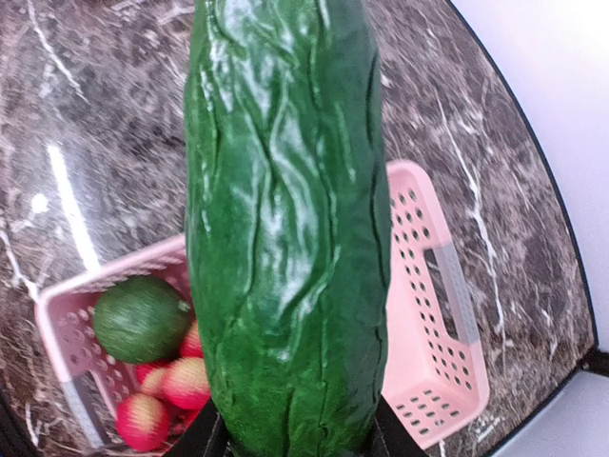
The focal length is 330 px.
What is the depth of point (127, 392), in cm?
23.4
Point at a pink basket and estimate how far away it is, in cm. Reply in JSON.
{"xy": [434, 397], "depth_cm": 24.9}
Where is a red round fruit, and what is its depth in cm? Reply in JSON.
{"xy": [143, 418], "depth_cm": 16.1}
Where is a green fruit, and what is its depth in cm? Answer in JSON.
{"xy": [143, 319], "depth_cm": 19.9}
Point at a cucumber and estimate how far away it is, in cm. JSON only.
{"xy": [288, 223], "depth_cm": 4.9}
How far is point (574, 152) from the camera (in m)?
0.304
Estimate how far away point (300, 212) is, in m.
0.049
